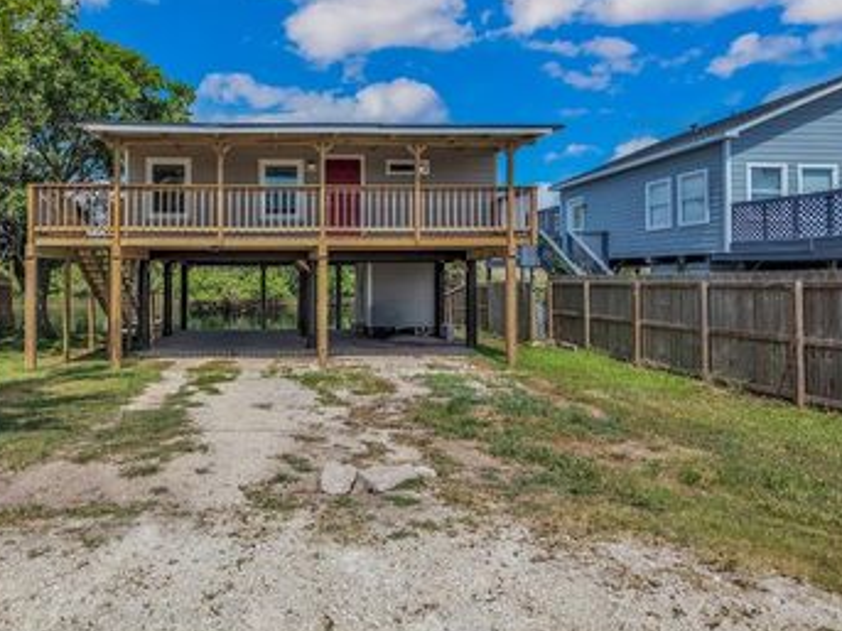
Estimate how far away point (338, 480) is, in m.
6.051
